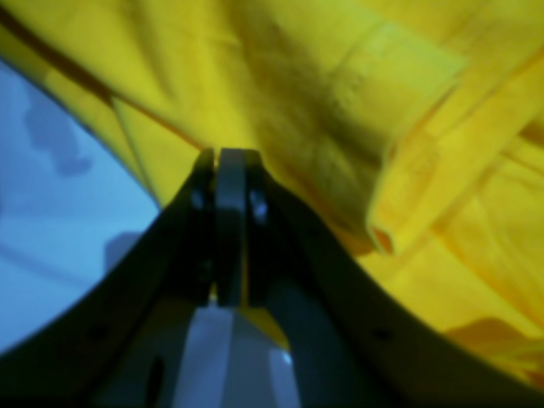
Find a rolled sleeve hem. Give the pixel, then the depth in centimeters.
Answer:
(408, 163), 14.4 centimeters

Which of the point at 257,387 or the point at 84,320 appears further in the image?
the point at 257,387

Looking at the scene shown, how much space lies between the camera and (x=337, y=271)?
7.2cm

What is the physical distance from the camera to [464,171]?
147mm

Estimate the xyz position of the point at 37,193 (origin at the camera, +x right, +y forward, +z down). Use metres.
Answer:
(-0.099, 0.145, -0.004)

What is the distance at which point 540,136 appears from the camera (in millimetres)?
151

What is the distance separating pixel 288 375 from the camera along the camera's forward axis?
5.51 inches

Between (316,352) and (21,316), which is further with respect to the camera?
(21,316)

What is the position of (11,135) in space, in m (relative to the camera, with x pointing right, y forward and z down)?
(-0.111, 0.146, -0.029)

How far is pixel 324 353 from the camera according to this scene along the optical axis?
0.068 metres

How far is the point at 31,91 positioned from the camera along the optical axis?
147mm

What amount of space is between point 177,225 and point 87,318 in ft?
0.099

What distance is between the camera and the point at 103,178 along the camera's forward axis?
0.477ft

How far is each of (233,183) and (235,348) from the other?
3.08 inches

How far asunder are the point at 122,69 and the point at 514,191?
163 mm

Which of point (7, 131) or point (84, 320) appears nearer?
point (84, 320)

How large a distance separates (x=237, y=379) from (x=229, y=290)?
2.48 inches

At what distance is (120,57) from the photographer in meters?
0.144
